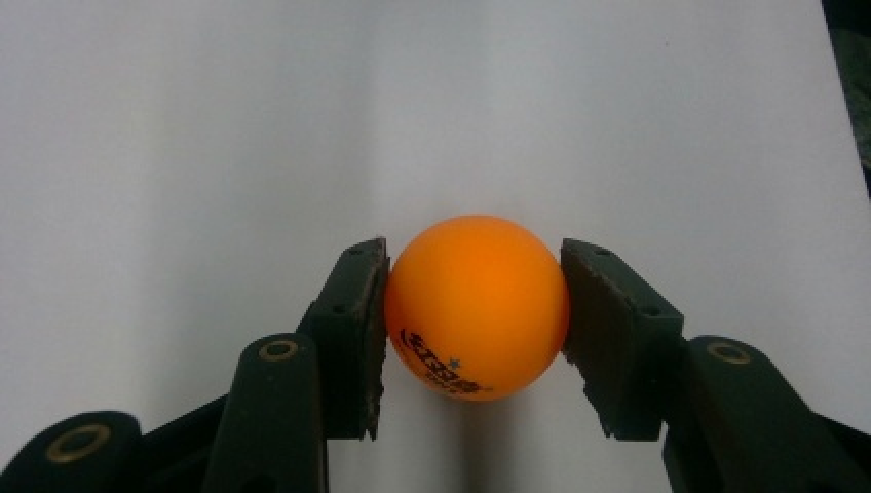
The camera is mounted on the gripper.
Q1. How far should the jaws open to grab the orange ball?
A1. 0.035m

